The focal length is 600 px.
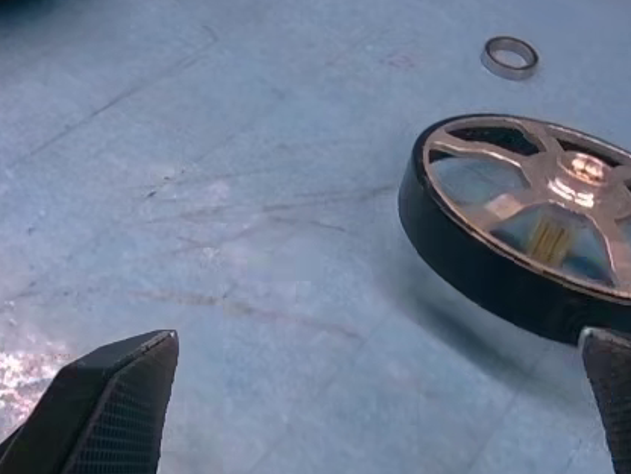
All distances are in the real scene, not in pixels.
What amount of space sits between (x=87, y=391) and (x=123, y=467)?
0.040 ft

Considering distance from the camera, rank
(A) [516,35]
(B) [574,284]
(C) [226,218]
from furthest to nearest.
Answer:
(A) [516,35], (C) [226,218], (B) [574,284]

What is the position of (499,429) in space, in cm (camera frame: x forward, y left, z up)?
(14.4, -4.5, -4.7)

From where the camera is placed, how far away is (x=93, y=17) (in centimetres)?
22.3

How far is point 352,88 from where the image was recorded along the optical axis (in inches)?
8.54

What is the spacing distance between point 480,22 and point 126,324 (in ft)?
0.634

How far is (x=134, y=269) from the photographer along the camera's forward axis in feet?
0.522

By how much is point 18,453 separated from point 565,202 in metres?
0.134

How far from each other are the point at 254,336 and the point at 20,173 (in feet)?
0.281

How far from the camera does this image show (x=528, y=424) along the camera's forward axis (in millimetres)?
145

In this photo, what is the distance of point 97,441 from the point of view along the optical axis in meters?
0.068

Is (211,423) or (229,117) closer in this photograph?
(211,423)

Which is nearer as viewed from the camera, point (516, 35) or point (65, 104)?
point (65, 104)

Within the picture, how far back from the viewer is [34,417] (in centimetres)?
6.9

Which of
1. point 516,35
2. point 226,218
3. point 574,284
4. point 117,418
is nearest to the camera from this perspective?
point 117,418

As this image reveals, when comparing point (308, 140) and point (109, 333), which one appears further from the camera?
point (308, 140)

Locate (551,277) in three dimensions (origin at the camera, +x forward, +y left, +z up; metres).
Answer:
(0.130, -0.052, -0.009)

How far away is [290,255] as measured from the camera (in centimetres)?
16.8

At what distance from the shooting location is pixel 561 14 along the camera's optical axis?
0.270 m

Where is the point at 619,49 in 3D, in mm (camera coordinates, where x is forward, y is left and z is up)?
(259, -130, 80)

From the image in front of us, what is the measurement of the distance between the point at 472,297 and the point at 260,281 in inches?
2.21

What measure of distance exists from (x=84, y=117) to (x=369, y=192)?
0.306 feet

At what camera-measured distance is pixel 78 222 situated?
16.6cm
